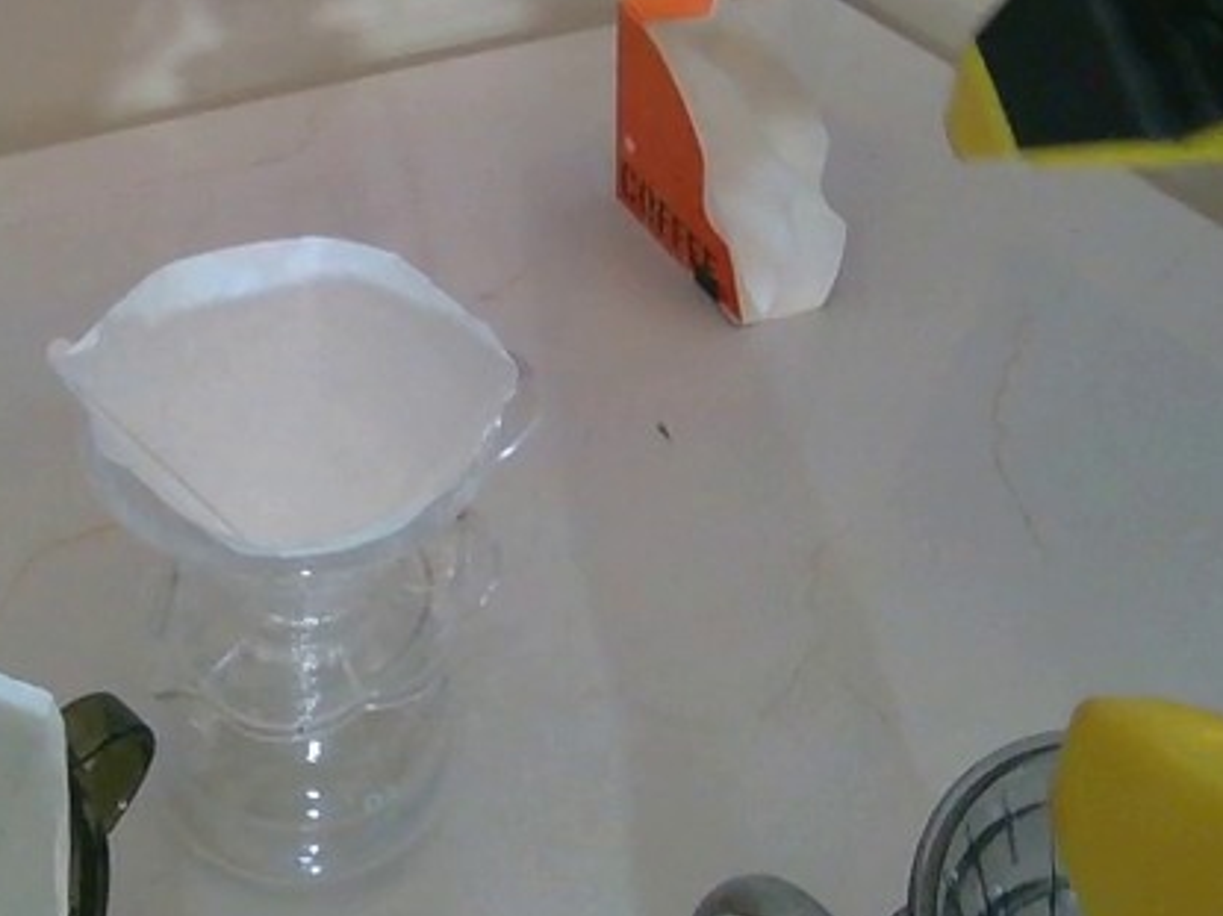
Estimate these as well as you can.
To push the white paper coffee filter at (x=296, y=416) toward the orange-and-white filter pack at (x=723, y=195), which side of the white paper coffee filter at (x=296, y=416) does my hand go on, left or right, from the camera's view?
A. left B. right
Answer: A. left
Which appears later when sweeping across the photo from left to right, the orange-and-white filter pack at (x=723, y=195) or the white paper coffee filter at (x=296, y=416)?
A. the orange-and-white filter pack B. the white paper coffee filter
Answer: A. the orange-and-white filter pack
